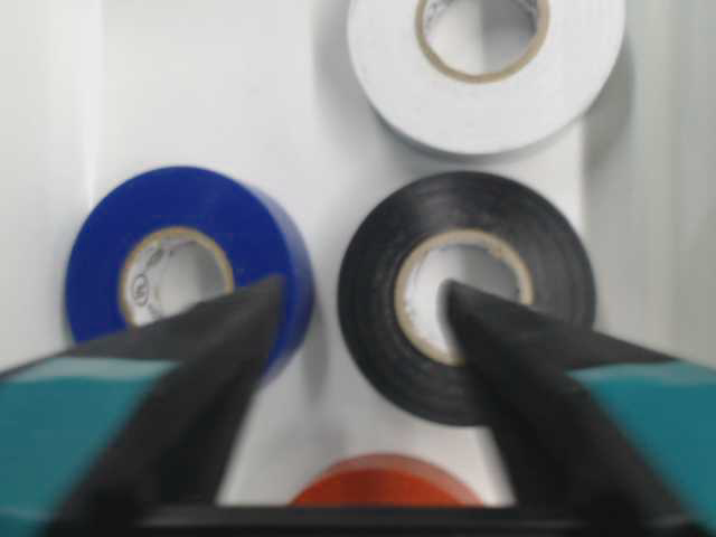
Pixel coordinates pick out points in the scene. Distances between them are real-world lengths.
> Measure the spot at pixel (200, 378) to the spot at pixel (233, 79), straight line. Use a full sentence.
Between the spot at pixel (200, 378) and the spot at pixel (233, 79), the distance is 5.7 in.
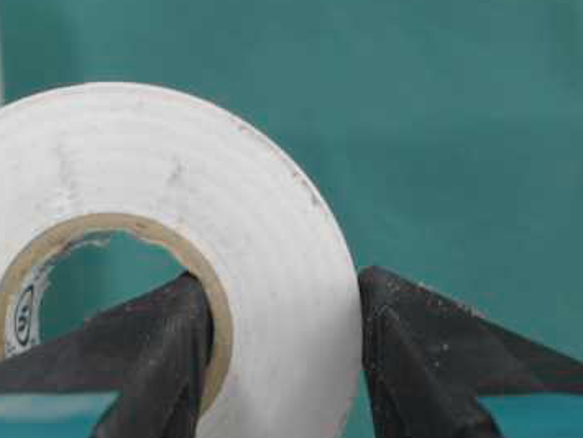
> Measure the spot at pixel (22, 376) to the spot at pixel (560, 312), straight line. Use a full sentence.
Between the spot at pixel (22, 376) and the spot at pixel (560, 312), the distance is 7.0 in.
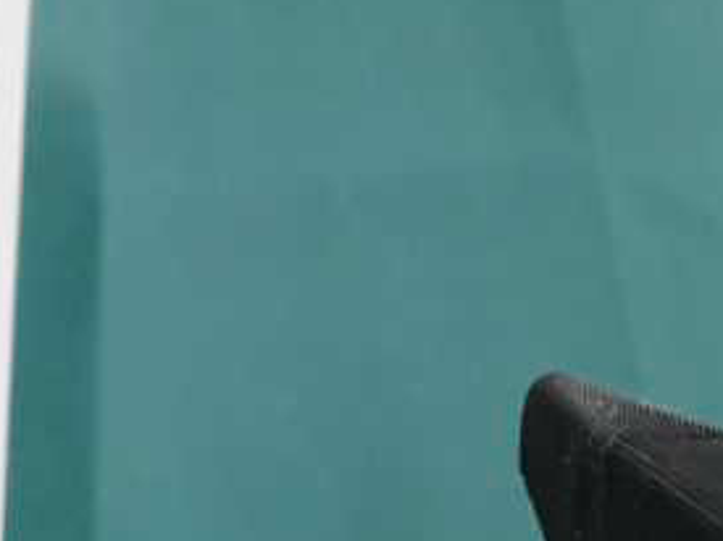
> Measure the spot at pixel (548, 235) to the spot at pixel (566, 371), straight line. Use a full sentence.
Between the spot at pixel (548, 235) and the spot at pixel (566, 371), the distance is 1.6 in.
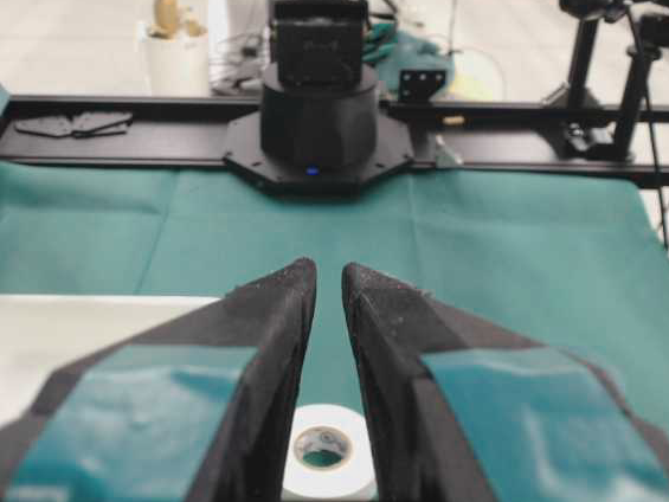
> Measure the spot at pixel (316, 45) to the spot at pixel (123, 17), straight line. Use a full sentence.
Between the spot at pixel (316, 45) and the spot at pixel (123, 17), the distance is 121.7 in.
